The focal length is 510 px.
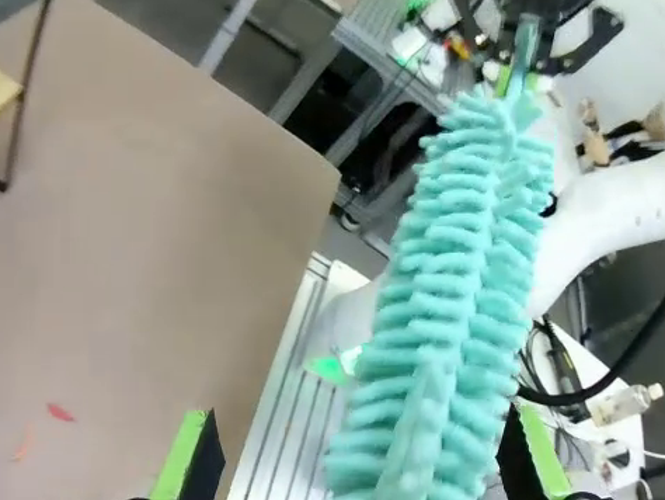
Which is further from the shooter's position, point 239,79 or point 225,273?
point 239,79

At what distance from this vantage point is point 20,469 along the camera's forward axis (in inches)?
14.72

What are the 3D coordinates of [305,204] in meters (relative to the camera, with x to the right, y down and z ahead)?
(-0.042, -0.070, 0.781)

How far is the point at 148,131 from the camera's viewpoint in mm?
667

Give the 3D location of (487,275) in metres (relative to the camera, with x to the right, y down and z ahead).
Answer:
(0.072, 0.012, 0.229)

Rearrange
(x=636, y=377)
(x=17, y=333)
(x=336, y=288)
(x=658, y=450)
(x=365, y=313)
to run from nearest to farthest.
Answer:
(x=17, y=333) < (x=365, y=313) < (x=336, y=288) < (x=658, y=450) < (x=636, y=377)

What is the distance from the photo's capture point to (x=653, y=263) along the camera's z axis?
2720 millimetres

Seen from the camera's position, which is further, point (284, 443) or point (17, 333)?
point (284, 443)

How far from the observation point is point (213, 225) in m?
0.655

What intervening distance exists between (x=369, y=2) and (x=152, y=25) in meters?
0.997

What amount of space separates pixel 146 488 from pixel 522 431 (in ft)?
1.425

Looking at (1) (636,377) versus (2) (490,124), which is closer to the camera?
(2) (490,124)

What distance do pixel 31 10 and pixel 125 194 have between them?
15.10 inches

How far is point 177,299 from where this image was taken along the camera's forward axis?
569mm

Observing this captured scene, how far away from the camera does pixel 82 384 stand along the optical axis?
454 mm

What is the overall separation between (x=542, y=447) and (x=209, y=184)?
2.070 ft

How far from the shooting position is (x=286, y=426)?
2.386 ft

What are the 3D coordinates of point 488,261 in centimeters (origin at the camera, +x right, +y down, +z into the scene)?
(7.4, 0.5, 23.3)

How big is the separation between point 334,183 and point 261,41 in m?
1.892

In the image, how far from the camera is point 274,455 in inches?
27.16

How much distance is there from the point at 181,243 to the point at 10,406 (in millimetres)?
289

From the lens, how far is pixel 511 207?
25.0 centimetres

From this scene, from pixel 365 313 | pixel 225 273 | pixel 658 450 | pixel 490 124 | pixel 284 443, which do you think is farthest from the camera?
pixel 658 450
